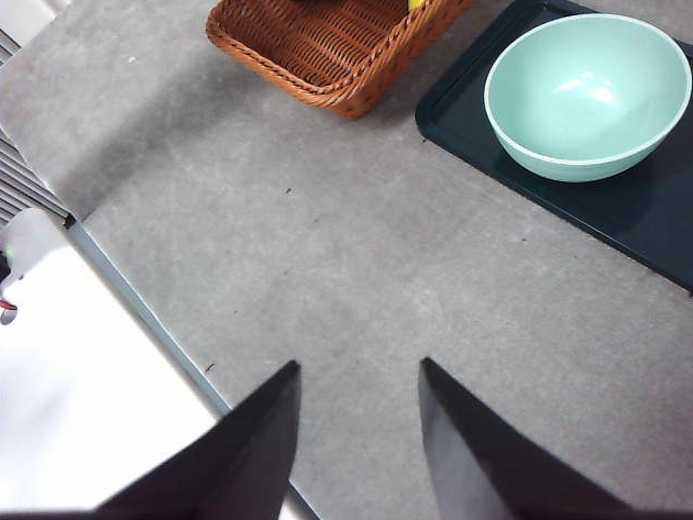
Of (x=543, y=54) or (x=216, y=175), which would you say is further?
(x=216, y=175)

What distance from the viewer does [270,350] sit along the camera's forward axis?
0.37 m

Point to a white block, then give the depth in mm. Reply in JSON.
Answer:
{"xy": [74, 400], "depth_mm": 407}

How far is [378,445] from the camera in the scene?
0.32m

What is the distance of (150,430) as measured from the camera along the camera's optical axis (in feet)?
1.23

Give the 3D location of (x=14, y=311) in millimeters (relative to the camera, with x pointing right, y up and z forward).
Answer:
(-308, -48, 471)

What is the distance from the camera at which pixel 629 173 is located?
0.34m

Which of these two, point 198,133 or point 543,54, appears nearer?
point 543,54

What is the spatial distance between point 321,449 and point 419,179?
212 mm

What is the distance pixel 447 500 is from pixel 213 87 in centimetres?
49.6

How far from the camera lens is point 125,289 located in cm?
44.1

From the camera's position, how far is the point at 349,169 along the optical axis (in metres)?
0.42

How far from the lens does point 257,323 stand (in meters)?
0.38

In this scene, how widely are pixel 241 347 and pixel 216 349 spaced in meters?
0.02

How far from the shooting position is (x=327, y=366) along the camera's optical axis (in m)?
0.35

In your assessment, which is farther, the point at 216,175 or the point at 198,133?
the point at 198,133

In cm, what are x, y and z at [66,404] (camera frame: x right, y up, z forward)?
(-22.6, -11.6, 40.8)

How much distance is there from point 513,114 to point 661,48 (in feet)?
0.32
